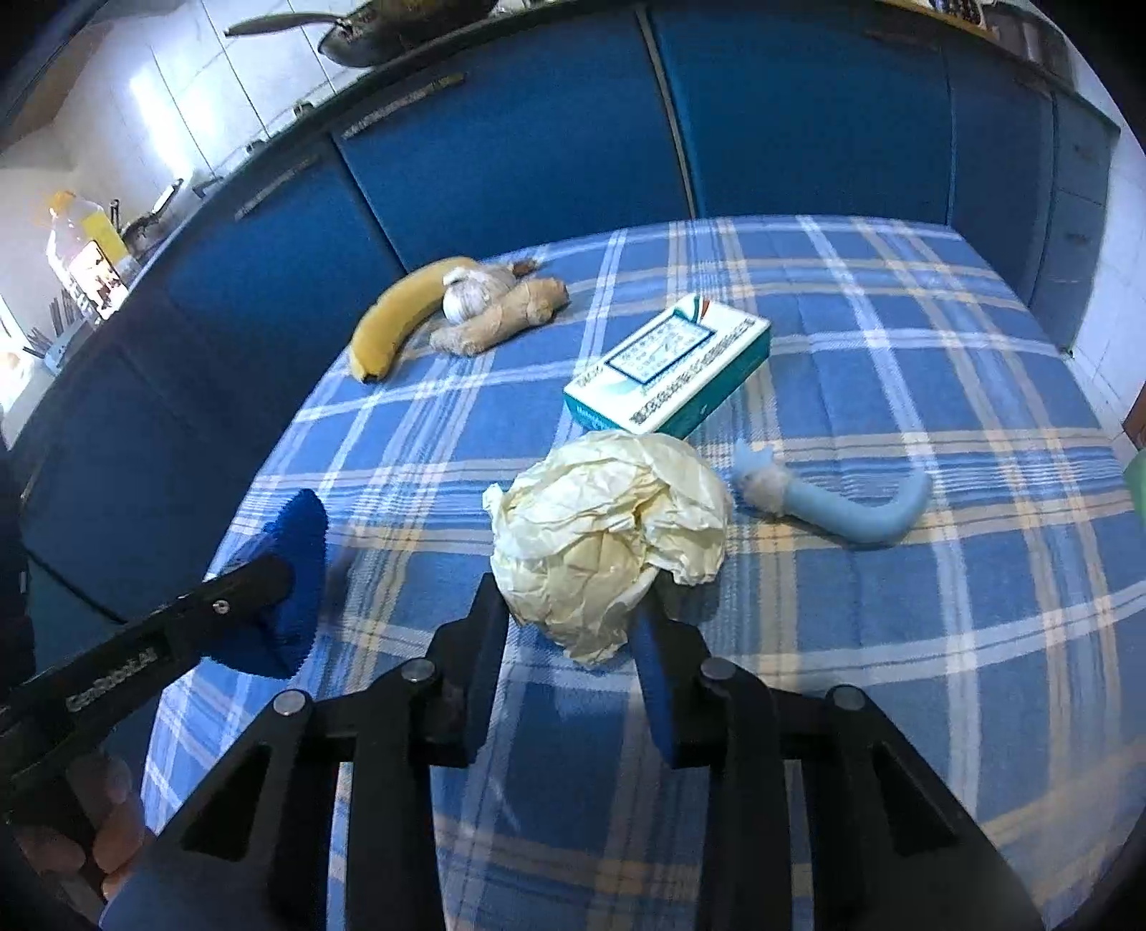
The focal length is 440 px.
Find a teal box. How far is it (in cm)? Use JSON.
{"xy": [667, 366], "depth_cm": 17.8}
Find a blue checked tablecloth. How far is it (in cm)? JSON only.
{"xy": [896, 645], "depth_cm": 10.1}
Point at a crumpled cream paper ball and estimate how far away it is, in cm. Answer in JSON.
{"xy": [609, 523], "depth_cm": 9.5}
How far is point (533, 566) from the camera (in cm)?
9.8
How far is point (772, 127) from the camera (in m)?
0.367
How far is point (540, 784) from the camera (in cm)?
11.1
